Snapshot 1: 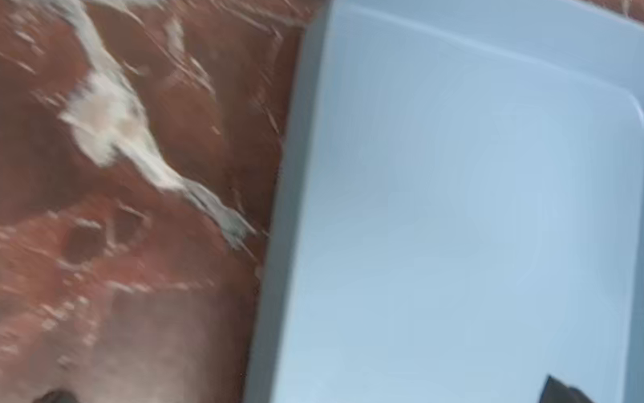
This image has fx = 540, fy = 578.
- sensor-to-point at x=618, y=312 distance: 24.1 centimeters
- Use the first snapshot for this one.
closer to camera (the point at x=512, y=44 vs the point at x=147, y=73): the point at x=147, y=73
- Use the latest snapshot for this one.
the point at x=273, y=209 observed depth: 17.8 centimeters
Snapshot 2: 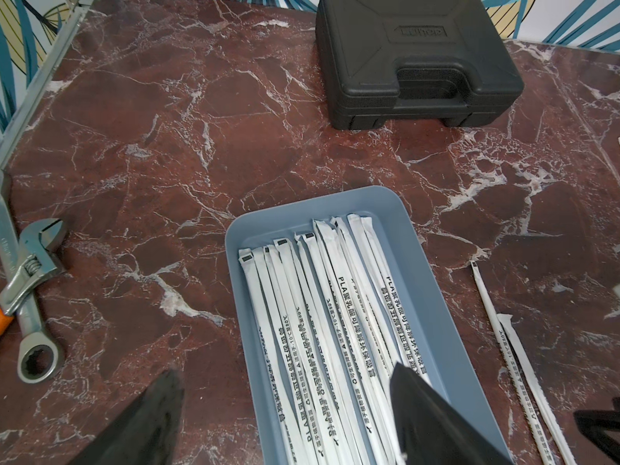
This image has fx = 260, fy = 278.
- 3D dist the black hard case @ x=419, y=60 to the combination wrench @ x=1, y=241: 49.6 centimeters
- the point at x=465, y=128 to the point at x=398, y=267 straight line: 23.2 centimeters
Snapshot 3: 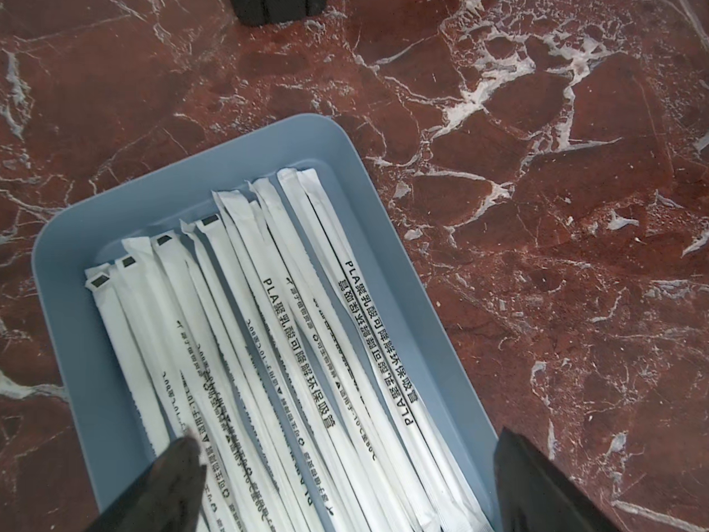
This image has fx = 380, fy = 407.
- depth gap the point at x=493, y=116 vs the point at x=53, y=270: 8.1 centimeters
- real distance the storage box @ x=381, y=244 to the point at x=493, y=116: 13.9 centimeters
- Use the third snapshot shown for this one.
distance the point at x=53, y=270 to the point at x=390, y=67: 25.8 centimeters
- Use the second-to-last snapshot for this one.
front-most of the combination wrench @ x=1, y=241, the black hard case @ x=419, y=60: the combination wrench
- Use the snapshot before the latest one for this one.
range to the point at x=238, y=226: 25.3 centimeters
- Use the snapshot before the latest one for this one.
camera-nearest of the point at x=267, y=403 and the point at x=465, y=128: the point at x=267, y=403
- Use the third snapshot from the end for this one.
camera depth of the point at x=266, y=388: 17.9 centimeters
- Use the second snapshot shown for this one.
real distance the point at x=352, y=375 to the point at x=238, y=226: 16.9 centimeters
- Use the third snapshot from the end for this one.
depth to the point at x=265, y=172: 17.6 centimeters
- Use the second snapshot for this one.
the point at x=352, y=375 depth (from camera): 24.6 centimeters
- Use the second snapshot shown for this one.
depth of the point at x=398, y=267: 29.9 centimeters
